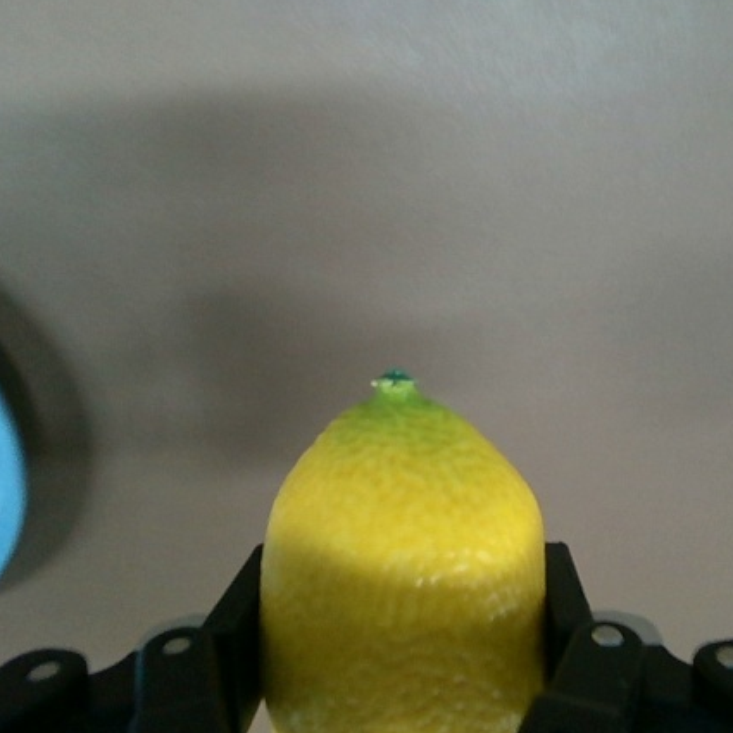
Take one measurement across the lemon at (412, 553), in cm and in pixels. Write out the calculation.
Physical span ≈ 5.3 cm
Edges: (264, 553), (542, 553)
Apparent span = 542 - 264 = 278 px
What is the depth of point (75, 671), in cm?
10.4
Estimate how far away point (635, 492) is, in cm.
34.6
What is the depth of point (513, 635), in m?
0.116
